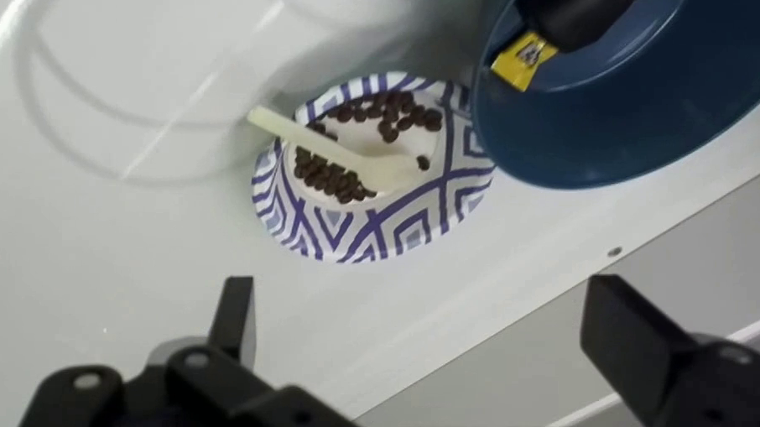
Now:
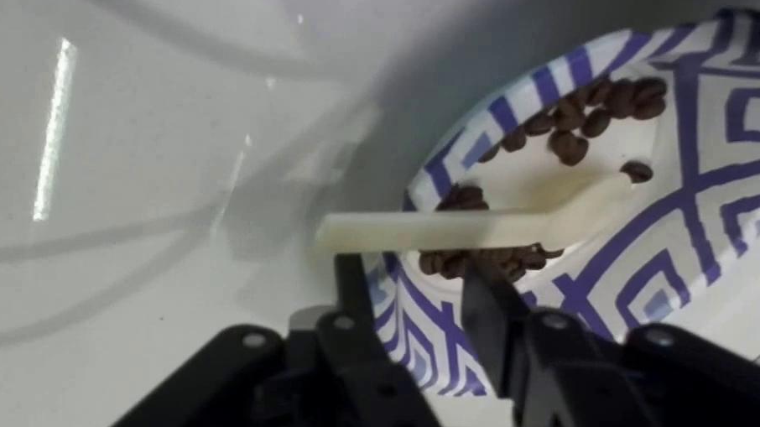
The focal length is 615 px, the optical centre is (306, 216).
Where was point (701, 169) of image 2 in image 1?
[451, 168]
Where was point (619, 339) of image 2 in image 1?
[390, 252]
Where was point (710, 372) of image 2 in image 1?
on the gripper
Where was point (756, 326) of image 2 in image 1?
[486, 312]
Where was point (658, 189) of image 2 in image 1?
[431, 175]
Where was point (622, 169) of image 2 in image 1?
[416, 158]
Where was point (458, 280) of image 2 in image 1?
[313, 189]
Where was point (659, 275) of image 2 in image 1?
[419, 221]
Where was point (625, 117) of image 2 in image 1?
[420, 126]
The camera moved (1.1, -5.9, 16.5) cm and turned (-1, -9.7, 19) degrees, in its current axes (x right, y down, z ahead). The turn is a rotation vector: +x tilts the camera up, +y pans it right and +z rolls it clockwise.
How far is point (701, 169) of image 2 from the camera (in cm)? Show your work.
In image 1: (451, 168)
Lens distortion: small
Without the rotation = (451, 168) rotated by (1, 9.7, -19) degrees = (538, 90)
Disparity in x = 538 - 701 = -163 px
Pixels from centre = 538 - 306 = 232 px
Depth = (focal length * move right - pixels from centre * move ahead) / disparity = (615 * 1.1 - 232 * 16.5) / (-163) = (676.5 - 3828) / (-163) = -3151.5 / (-163) = 19.3 cm
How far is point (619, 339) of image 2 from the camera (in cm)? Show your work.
In image 1: (390, 252)
Lens distortion: small
Without the rotation = (390, 252) rotated by (1, 9.7, -19) degrees = (503, 195)
Disparity in y = 195 - 339 = -144 px
Pixels from centre = 195 - 216 = -21 px
Depth = (focal length * move down - pixels from centre * move ahead) / disparity = (615 * (-5.9) - (-21) * 16.5) / (-144) = (-3628.5 - (-346.5)) / (-144) = -3282 / (-144) = 22.8 cm
